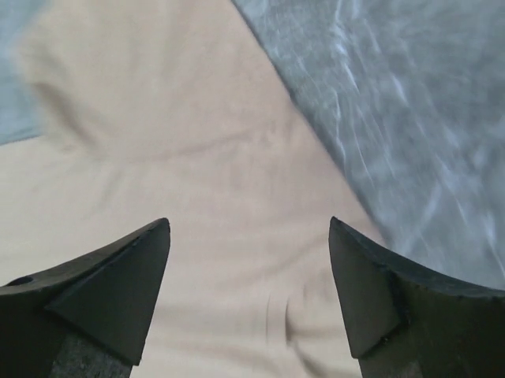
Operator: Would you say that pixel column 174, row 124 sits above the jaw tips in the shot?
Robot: yes
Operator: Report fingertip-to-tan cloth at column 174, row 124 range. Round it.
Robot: 6 inches
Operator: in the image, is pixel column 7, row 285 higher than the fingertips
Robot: no
